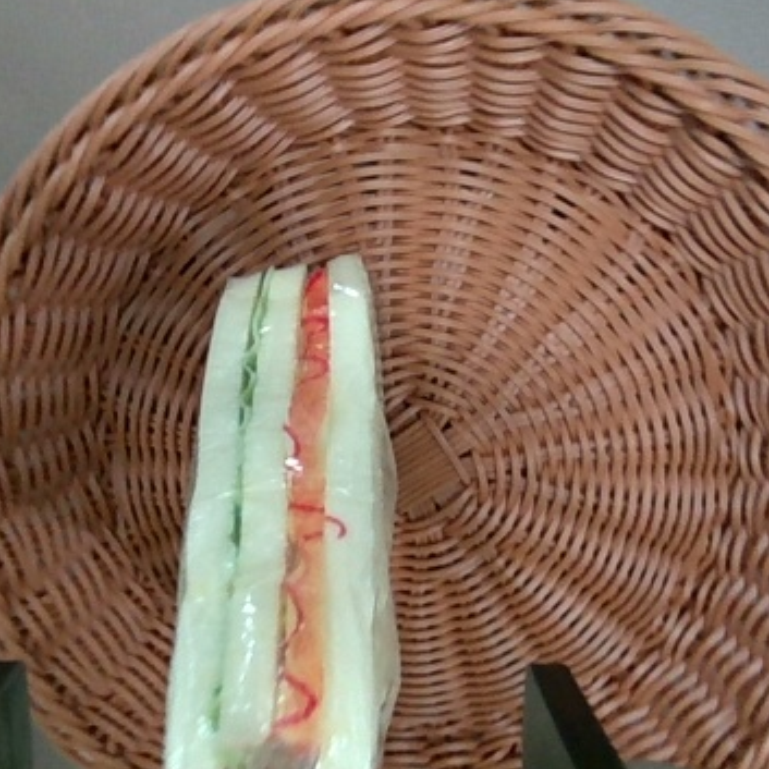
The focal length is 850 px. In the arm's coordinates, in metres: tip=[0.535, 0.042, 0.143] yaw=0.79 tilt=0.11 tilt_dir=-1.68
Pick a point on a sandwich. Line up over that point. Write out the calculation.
Sandwich: pixel (286, 547)
Where the gripper would land: (312, 572)
Error right in the image ≈ -0.007 m
Error up in the image ≈ 0.004 m
Image right, in the arm's axes = (cos(yaw), sin(yaw)) = (cos(0.79), sin(0.79)) = (0.704, 0.710)
Image up, in the arm's axes = (-sin(yaw), cos(yaw)) = (-0.710, 0.704)
Move = error right × image right + error up × image up = -0.007 × (0.704, 0.710) + 0.004 × (-0.710, 0.704) = (-0.008, -0.002) m
New position = tip + move = (0.535, 0.042) + (-0.008, -0.002) = (0.527, 0.040) m
Distance to move = √((-0.008)² + (-0.002)²) = 0.008 m
Lined up already (within 0.02 m)? 0.008 < 0.02, so yes
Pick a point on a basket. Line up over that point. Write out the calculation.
Basket: pixel (667, 371)
Where the gripper would land: (312, 572)
Error right in the image ≈ 0.106 m
Error up in the image ≈ 0.036 m
Image right, in the arm's axes = (cos(yaw), sin(yaw)) = (cos(0.79), sin(0.79)) = (0.704, 0.710)
Image up, in the arm's axes = (-sin(yaw), cos(yaw)) = (-0.710, 0.704)
Move = error right × image right + error up × image up = 0.106 × (0.704, 0.710) + 0.036 × (-0.710, 0.704) = (0.049, 0.101) m
New position = tip + move = (0.535, 0.042) + (0.049, 0.101) = (0.584, 0.143) m
Distance to move = √(0.049² + 0.101²) = 0.112 m
Lined up already (within 0.02 m)? 0.112 ≥ 0.02, so no
